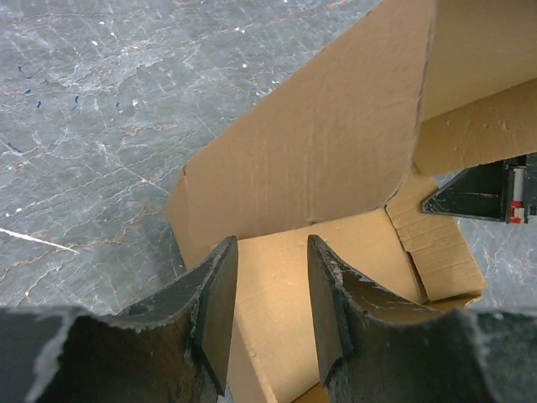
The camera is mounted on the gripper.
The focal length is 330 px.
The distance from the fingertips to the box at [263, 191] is 2.4 cm.
